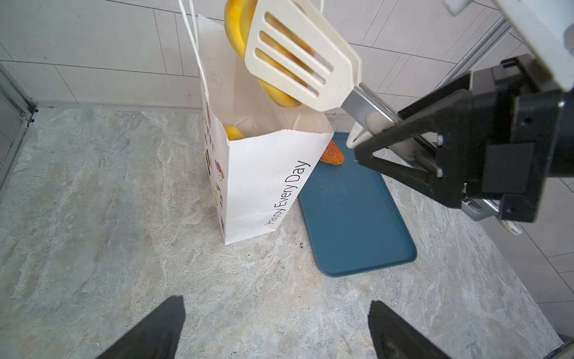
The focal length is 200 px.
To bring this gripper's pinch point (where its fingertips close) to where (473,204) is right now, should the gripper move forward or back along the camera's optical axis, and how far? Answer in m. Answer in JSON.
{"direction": "forward", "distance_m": 0.037}

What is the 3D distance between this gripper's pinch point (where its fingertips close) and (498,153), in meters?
0.138

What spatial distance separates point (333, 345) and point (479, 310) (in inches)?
15.21

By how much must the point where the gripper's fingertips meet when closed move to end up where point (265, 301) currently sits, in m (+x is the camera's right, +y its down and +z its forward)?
(-0.020, 0.139, 0.274)

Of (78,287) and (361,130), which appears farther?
(78,287)

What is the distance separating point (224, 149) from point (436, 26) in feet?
2.329

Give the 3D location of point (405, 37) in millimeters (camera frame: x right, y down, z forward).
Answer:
(353, -392, 554)

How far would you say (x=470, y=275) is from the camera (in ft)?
1.666

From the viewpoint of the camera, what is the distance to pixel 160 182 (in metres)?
0.428

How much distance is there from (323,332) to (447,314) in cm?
30.1

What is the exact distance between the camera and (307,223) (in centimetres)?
45.4

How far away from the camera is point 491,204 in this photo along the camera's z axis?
0.120 meters

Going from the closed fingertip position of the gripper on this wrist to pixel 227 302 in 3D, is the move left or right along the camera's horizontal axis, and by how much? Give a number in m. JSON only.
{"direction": "left", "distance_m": 0.087}

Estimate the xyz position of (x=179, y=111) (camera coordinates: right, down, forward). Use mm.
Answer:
(-262, -194, 536)

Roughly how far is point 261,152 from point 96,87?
0.530 metres

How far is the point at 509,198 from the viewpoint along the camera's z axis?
0.110 m

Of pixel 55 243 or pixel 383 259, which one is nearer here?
pixel 55 243

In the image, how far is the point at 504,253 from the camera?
574mm

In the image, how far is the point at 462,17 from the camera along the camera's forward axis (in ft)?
1.784

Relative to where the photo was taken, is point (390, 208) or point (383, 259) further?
point (390, 208)

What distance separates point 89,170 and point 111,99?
8.11 inches

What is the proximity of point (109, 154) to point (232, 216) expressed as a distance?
34.0 centimetres

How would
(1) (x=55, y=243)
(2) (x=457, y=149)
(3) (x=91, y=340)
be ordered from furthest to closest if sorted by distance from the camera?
(1) (x=55, y=243)
(3) (x=91, y=340)
(2) (x=457, y=149)

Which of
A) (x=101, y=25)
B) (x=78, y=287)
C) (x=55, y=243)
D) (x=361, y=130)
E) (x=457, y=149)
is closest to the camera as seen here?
(x=457, y=149)

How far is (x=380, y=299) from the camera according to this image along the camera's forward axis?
42.1cm

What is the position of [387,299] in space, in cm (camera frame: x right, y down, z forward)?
(23.3, 21.6, 42.5)

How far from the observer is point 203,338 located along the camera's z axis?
32.0cm
